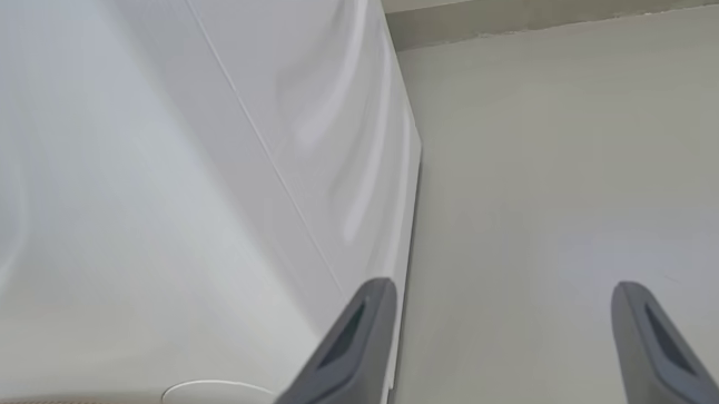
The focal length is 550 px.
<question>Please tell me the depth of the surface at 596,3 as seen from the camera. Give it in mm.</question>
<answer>Looks like 878 mm.</answer>
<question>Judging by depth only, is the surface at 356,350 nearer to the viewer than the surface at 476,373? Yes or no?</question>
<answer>yes</answer>
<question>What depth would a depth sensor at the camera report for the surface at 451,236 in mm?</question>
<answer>640 mm.</answer>
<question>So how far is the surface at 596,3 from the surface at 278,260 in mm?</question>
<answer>Around 792 mm, point to point.</answer>
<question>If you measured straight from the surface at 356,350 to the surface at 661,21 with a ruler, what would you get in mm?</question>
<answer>That's roughly 968 mm.</answer>
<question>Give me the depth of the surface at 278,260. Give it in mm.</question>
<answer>Roughly 336 mm from the viewpoint.</answer>
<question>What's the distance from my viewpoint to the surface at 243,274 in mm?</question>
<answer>Estimated at 340 mm.</answer>
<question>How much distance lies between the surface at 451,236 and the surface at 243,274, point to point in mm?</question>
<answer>I'd say 345 mm.</answer>
